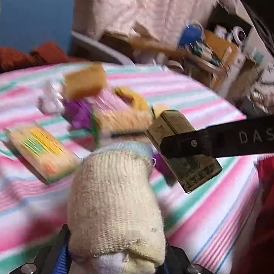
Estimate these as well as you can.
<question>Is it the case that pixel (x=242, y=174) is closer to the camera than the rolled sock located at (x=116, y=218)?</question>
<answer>No.</answer>
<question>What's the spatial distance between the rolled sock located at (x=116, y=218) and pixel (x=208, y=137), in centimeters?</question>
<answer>~8 cm</answer>
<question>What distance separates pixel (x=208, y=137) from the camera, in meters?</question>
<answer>Maybe 0.13 m.</answer>
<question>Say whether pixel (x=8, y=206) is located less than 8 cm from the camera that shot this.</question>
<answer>No.</answer>
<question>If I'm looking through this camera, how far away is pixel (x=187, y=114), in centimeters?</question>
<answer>Estimated at 50 cm.</answer>
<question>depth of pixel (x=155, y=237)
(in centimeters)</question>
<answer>That's 9 cm.</answer>
